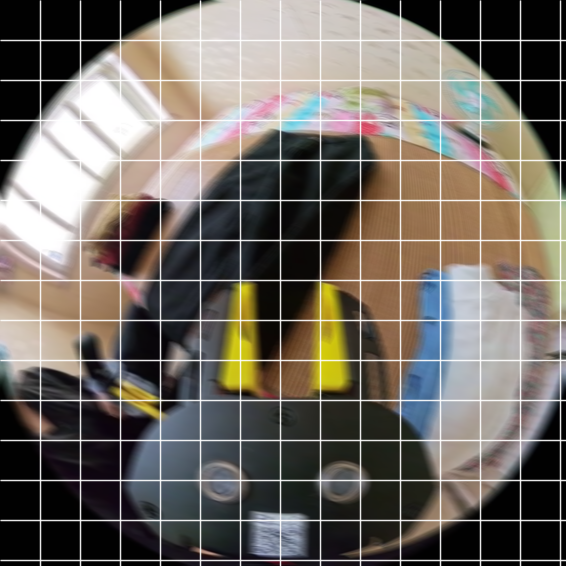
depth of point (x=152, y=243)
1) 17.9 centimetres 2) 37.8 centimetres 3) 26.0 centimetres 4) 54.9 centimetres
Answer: 4)
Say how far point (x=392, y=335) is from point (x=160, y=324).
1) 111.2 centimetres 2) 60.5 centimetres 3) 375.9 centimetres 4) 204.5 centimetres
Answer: 2)
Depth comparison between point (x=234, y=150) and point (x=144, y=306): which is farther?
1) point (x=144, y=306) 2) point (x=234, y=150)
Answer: 2)
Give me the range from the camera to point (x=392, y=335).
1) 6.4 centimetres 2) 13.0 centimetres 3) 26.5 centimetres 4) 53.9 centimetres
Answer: 3)
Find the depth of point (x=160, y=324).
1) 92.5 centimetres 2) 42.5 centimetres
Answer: 2)
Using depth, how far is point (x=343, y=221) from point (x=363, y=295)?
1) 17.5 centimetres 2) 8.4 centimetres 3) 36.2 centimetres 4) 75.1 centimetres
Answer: 1)
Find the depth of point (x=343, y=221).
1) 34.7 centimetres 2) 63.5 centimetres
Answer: 1)
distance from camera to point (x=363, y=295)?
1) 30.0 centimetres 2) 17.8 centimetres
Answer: 1)
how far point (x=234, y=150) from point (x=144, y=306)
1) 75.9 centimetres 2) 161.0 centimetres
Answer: 1)
